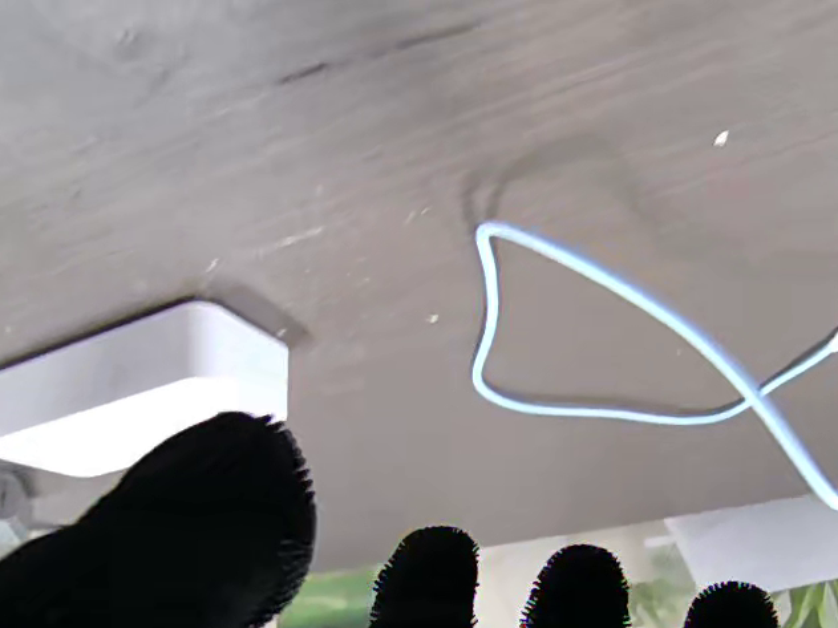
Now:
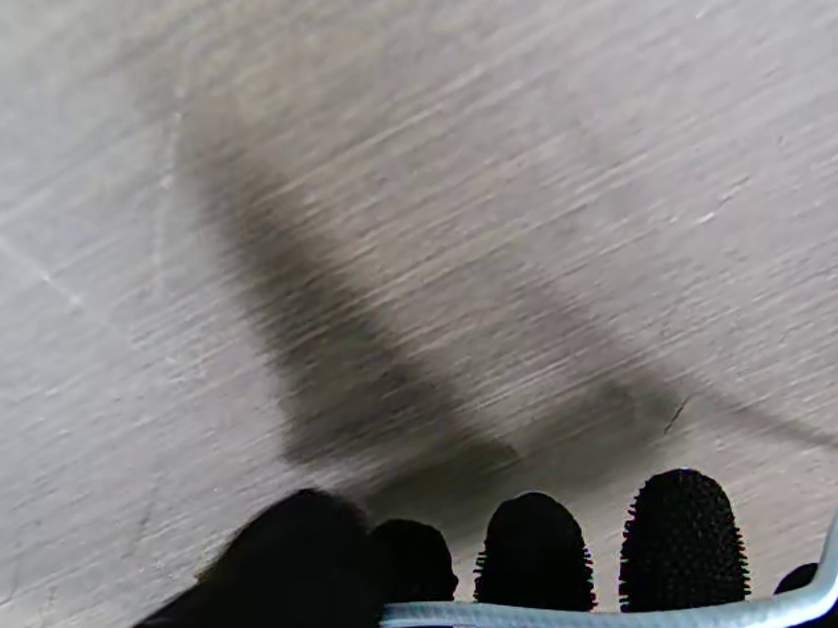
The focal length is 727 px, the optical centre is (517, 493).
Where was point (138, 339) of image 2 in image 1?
out of view
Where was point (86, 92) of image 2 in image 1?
out of view
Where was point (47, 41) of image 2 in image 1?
out of view
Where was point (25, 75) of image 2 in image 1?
out of view
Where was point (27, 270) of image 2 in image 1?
out of view
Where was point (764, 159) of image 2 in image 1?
out of view
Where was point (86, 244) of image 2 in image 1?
out of view
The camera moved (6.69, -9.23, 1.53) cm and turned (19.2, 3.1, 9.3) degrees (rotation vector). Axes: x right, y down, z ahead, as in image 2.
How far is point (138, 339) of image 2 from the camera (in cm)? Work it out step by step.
Match in image 1: out of view, so can't triangulate
Depth ~ 9.2 cm
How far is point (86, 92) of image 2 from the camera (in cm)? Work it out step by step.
Match in image 1: out of view, so can't triangulate
Depth ~ 6.9 cm
